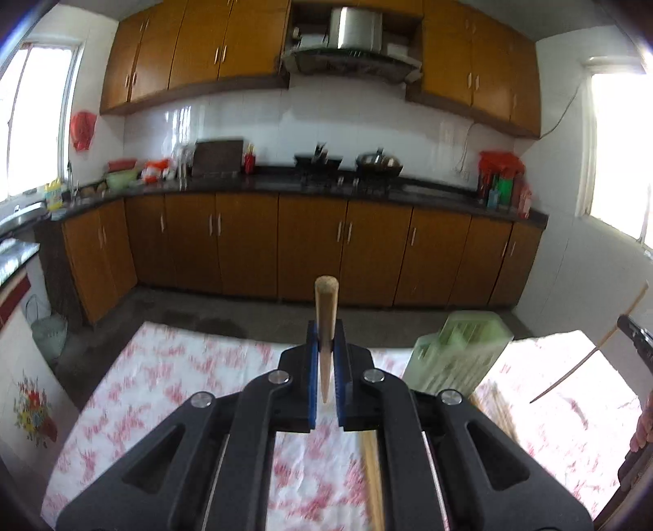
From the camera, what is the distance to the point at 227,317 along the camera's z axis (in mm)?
1480

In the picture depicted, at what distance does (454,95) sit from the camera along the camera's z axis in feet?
4.010

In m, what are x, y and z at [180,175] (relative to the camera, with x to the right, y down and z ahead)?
(-1.170, -0.740, 1.692)

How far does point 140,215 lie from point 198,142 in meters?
0.746

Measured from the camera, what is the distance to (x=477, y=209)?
1.416 meters

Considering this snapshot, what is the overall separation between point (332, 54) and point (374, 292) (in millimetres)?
1536

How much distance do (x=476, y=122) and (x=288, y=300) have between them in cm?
211.4

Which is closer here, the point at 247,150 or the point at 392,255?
the point at 392,255

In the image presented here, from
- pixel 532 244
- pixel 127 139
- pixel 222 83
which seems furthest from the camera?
pixel 127 139

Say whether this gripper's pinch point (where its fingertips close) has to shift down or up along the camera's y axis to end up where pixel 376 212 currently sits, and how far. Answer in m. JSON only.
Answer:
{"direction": "up", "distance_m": 0.339}

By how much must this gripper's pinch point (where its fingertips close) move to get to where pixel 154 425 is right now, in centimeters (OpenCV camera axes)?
(-23.8, 18.7, 10.4)

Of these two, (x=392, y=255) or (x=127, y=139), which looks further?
(x=127, y=139)

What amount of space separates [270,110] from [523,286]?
8.044ft

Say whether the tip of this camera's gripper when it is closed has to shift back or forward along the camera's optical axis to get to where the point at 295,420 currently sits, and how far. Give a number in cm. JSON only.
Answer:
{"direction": "back", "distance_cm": 7.0}

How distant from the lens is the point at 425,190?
1.794 m

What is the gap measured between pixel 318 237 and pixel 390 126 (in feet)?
3.562

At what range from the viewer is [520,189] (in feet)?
4.896

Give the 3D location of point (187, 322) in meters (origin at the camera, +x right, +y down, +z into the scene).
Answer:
(-0.851, 0.349, 1.364)

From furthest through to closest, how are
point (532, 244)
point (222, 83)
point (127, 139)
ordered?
point (127, 139)
point (532, 244)
point (222, 83)

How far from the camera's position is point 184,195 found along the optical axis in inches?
51.51

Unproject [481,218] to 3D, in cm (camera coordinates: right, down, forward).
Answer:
(101.0, -31.0, 136.9)

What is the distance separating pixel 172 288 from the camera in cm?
165.6

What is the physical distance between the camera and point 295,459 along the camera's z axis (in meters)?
0.242

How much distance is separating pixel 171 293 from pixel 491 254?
233.2cm

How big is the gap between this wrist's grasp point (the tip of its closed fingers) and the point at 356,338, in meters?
1.346

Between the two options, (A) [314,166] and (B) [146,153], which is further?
(B) [146,153]

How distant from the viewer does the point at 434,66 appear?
1142mm
